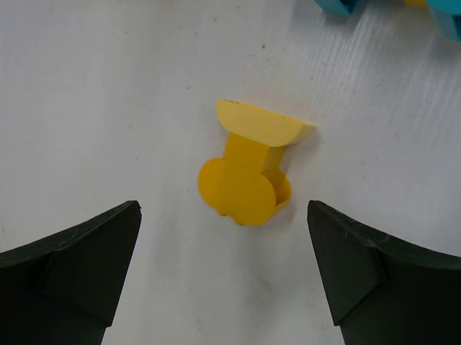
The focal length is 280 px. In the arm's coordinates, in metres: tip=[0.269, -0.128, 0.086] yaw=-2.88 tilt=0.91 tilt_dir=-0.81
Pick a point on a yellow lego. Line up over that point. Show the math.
Yellow lego: at (248, 176)
Spot straight below the gripper: (256, 194)
Error right in the image ≈ -0.005 m
Error up in the image ≈ 0.012 m
Image right, in the arm's axes = (cos(yaw), sin(yaw)) = (cos(-2.88), sin(-2.88)) = (-0.966, -0.259)
Image up, in the arm's axes = (-sin(yaw), cos(yaw)) = (0.259, -0.966)
Move = error right × image right + error up × image up = -0.005 × (-0.966, -0.259) + 0.012 × (0.259, -0.966) = (0.008, -0.010) m
Goal = tip + move = (0.269, -0.128) + (0.008, -0.010) = (0.277, -0.138) m
Distance to move = √(0.008² + (-0.010)²) = 0.013 m
Lined up to begin with (within 0.02 m)? 0.013 < 0.02, so yes
